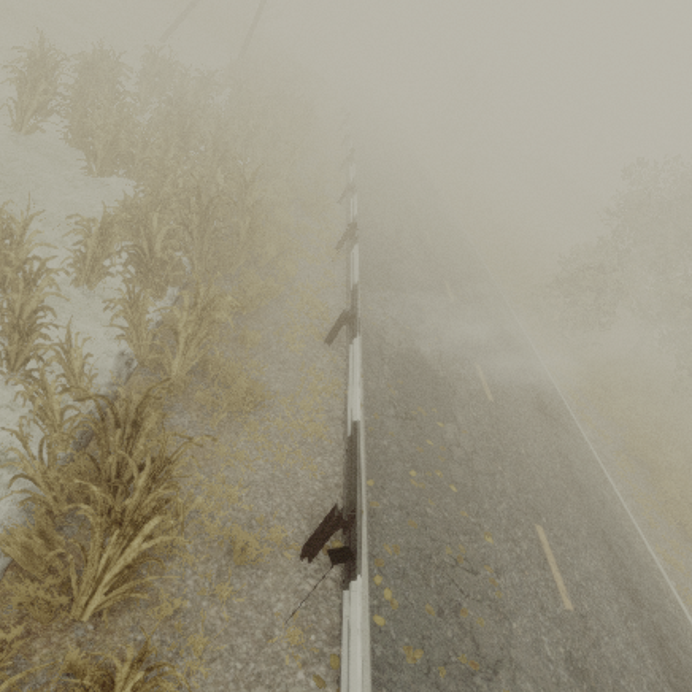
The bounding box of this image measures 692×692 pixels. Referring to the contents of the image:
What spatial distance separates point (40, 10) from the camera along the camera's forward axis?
2045 cm

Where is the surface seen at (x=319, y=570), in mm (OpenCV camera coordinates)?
(-279, 2769, 6652)

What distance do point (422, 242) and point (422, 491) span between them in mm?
13711

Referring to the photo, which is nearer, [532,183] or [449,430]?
[449,430]

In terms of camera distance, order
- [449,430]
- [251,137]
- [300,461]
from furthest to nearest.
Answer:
1. [251,137]
2. [449,430]
3. [300,461]

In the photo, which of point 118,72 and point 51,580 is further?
point 118,72

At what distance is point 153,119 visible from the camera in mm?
14443

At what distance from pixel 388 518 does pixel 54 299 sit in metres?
6.48

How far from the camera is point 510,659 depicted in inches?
263

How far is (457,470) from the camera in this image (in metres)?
9.31

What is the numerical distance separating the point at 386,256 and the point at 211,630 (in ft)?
42.3

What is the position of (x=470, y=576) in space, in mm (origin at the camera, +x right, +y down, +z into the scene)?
(1845, 3304, 7475)

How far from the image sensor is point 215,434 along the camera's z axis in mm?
7568

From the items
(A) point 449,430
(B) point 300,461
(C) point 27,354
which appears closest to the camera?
(C) point 27,354

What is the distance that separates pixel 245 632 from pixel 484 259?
21.8 m

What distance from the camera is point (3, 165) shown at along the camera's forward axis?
11.1 meters

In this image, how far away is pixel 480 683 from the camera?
6.26 metres

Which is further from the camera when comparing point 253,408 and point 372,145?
point 372,145

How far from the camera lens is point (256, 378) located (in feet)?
29.3

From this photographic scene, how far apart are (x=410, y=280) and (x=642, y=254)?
13.5 meters

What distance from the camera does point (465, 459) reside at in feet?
31.8

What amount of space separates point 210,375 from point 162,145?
253 inches
